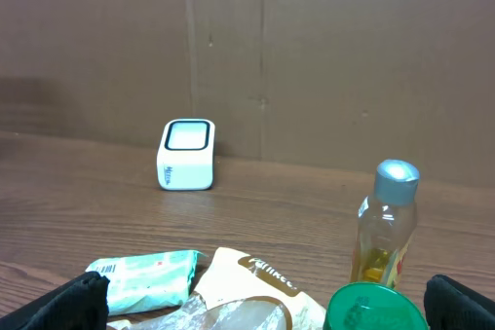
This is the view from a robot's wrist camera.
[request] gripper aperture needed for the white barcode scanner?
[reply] 8.8 centimetres
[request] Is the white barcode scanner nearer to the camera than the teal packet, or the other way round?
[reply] the teal packet
